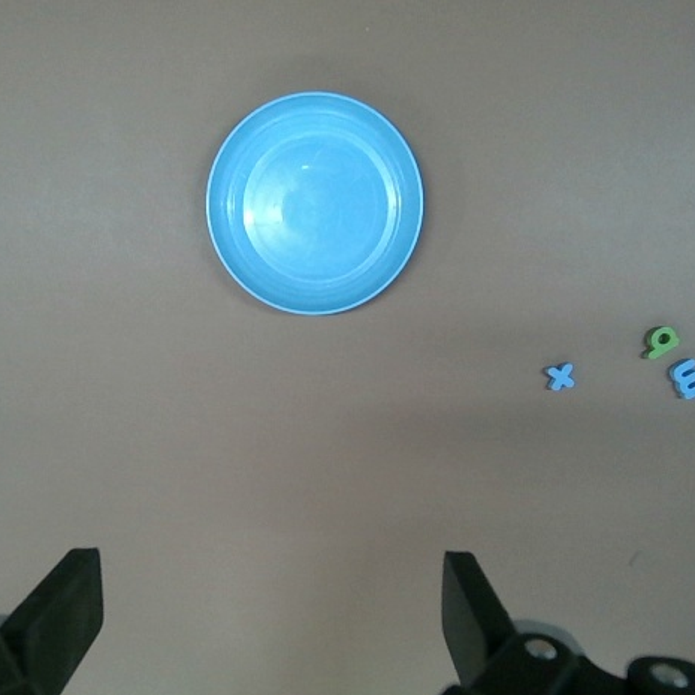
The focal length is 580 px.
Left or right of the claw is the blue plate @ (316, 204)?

right

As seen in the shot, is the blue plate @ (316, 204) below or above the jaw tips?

above

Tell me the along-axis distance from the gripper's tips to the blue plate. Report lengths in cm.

39.5

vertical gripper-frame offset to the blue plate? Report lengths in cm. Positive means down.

-17.9

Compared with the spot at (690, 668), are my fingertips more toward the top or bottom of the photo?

top

